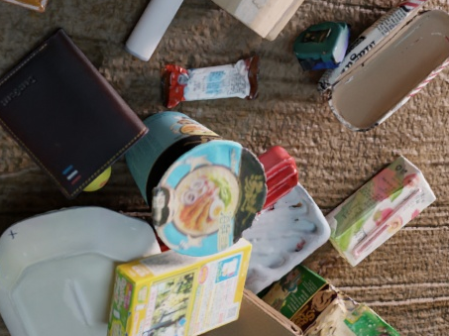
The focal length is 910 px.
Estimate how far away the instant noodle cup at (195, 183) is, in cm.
83.6
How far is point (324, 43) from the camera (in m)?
0.875
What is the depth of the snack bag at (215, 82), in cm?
87.0
